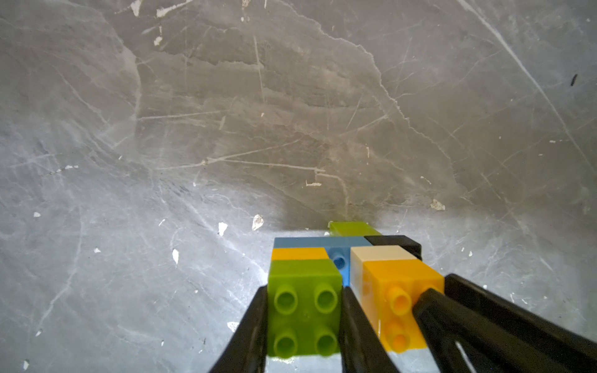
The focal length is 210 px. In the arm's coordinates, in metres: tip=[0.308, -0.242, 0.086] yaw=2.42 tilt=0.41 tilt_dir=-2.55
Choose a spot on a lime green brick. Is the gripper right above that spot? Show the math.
Lime green brick: pixel (303, 283)
Going straight down, the gripper lands at: (300, 298)
Offset right in the image ≈ 0.000 m
Offset up in the image ≈ 0.013 m
Image right, in the arm's axes = (cos(yaw), sin(yaw)) = (cos(2.42), sin(2.42)) = (-0.751, 0.661)
Image up, in the arm's axes = (-sin(yaw), cos(yaw)) = (-0.661, -0.751)
Move = offset right · image right + offset up · image up = 0.000 · (-0.751, 0.661) + 0.013 · (-0.661, -0.751) = (-0.009, -0.010) m
Target = tip + move = (0.308, -0.242) + (-0.009, -0.010) = (0.299, -0.252) m
Distance to move = √((-0.009)² + (-0.010)²) = 0.013 m
Lined up (within 0.02 m)? 0.013 < 0.02, so yes
